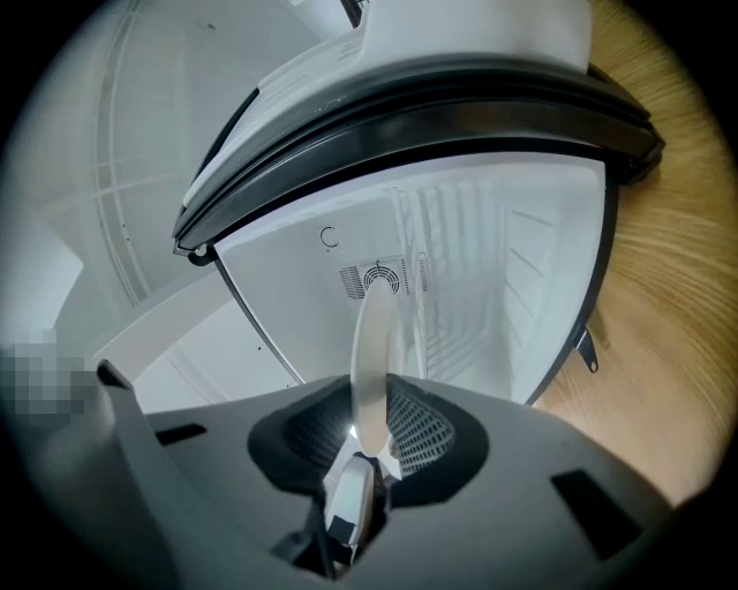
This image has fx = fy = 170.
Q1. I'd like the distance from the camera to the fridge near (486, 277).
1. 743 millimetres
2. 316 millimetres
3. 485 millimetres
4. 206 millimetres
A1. 2

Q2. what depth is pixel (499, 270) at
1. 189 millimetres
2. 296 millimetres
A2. 2

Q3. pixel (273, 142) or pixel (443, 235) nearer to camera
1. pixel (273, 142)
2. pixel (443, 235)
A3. 1

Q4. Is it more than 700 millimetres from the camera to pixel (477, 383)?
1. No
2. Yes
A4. 1

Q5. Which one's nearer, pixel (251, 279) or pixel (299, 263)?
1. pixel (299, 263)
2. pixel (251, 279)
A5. 2

